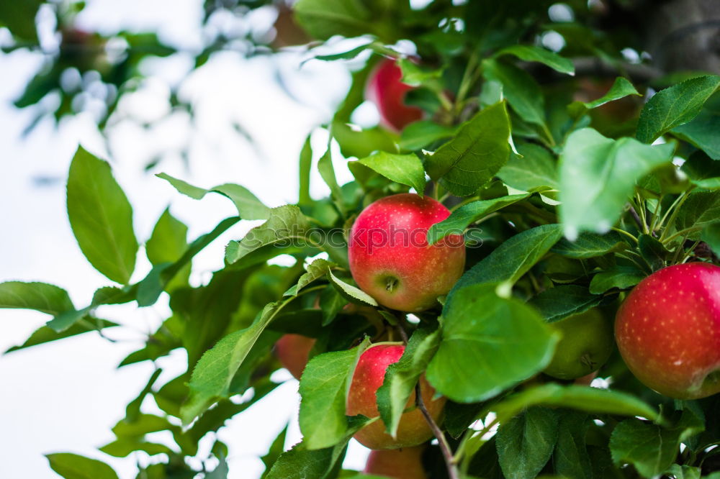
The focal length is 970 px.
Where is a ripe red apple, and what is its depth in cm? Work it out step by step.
Location: (404, 252)
Endpoints: (374, 203), (434, 303)
Span in pixels = √((434 − 374)² + (303 − 203)²) = 117 px
Physical span ≈ 7.7 cm
Distance from the camera = focal length × physical span / span in pixels = 970 × 7.7 / 117 = 63.8 cm
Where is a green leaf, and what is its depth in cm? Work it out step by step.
Location: (574, 401)
Endpoints: (500, 403), (657, 411)
Span in pixels = √((657 − 500)² + (411 − 403)²) = 157 px
Physical span ≈ 8.1 cm
Distance from the camera = focal length × physical span / span in pixels = 970 × 8.1 / 157 = 50.0 cm
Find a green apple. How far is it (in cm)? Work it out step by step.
Location: (581, 345)
Endpoints: (558, 378), (602, 314)
Span in pixels = √((602 − 558)² + (378 − 314)²) = 78 px
Physical span ≈ 5.1 cm
Distance from the camera = focal length × physical span / span in pixels = 970 × 5.1 / 78 = 63.4 cm
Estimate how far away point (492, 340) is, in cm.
52.0
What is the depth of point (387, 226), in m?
0.641
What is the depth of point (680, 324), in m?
0.585
